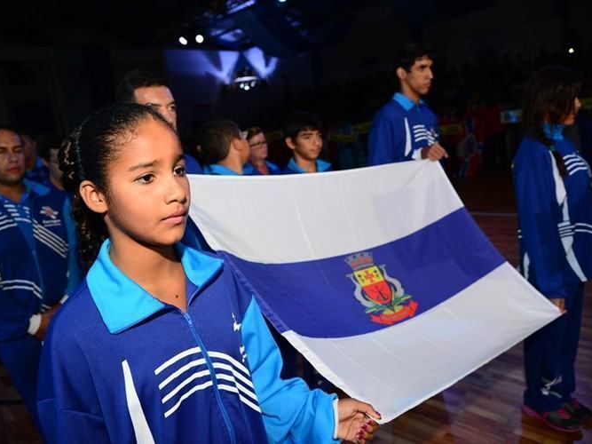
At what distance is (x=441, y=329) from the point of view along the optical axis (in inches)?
71.9

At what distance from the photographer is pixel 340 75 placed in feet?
50.3

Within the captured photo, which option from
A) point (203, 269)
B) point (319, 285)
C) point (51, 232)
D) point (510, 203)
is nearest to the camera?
point (203, 269)

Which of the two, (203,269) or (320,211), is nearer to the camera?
(203,269)

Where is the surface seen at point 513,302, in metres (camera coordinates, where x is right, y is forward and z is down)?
(0.92, 2.02, 0.34)

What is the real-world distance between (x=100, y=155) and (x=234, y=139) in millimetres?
1492

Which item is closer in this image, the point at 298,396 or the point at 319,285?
the point at 298,396

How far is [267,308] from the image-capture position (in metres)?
1.47

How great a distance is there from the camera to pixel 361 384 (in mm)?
1413

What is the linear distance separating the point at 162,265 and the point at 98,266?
0.41 ft

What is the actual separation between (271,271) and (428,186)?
109 centimetres

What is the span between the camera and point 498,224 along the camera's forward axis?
5.56 meters

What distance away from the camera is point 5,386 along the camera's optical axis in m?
3.15

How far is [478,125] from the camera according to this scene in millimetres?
9614

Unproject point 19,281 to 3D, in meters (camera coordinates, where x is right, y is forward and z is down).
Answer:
(-1.20, 2.03, 0.26)

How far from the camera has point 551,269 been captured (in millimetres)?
1917

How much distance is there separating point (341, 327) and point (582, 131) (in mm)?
8093

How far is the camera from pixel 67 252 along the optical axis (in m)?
2.23

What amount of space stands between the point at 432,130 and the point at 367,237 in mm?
1300

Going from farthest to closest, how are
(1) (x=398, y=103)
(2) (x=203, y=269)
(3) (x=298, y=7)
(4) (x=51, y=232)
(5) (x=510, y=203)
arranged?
(3) (x=298, y=7)
(5) (x=510, y=203)
(1) (x=398, y=103)
(4) (x=51, y=232)
(2) (x=203, y=269)

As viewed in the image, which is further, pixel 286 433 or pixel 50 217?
pixel 50 217

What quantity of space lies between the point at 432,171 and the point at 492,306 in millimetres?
759

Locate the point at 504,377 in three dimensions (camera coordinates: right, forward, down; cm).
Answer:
(110, 251, 82)
